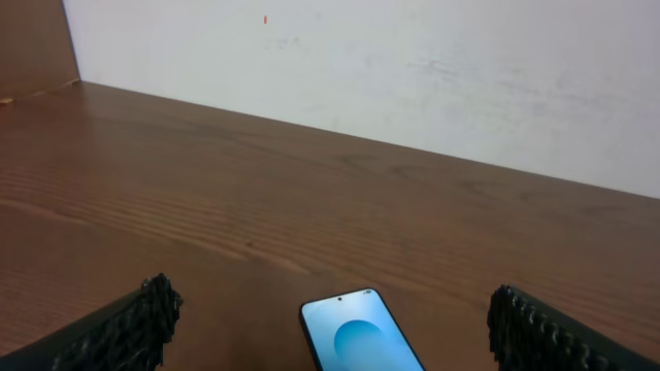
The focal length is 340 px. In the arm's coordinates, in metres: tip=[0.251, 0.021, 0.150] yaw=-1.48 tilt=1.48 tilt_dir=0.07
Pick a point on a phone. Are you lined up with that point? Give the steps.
Phone: pixel (356, 339)
Going straight down, the gripper lands: below the image
Offset right in the image ≈ 0.046 m
Offset up in the image ≈ 0.095 m
Image right, in the arm's axes = (cos(yaw), sin(yaw)) = (cos(-1.48), sin(-1.48)) = (0.091, -0.996)
Image up, in the arm's axes = (-sin(yaw), cos(yaw)) = (0.996, 0.091)
Move = offset right × image right + offset up × image up = 0.046 × (0.091, -0.996) + 0.095 × (0.996, 0.091) = (0.099, -0.037) m
New position = tip + move = (0.251, 0.021) + (0.099, -0.037) = (0.350, -0.016) m
Length of the move = √(0.099² + (-0.037)²) = 0.106 m
Lined up (within 0.02 m)? 0.106 ≥ 0.02, so no
